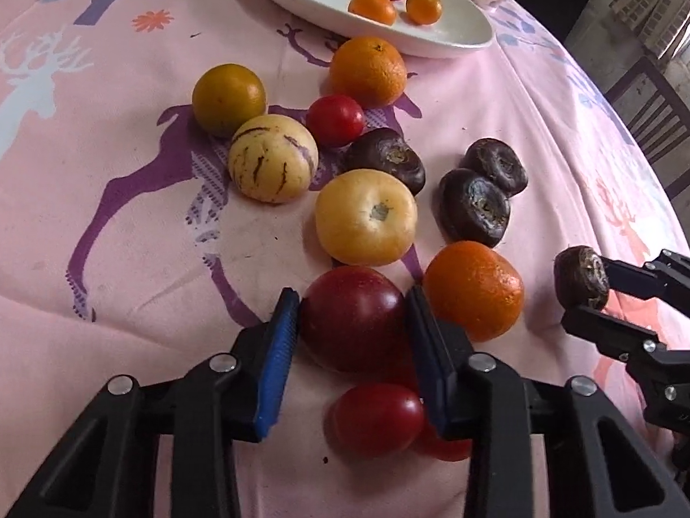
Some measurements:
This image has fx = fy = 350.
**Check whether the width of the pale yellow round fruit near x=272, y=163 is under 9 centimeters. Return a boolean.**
true

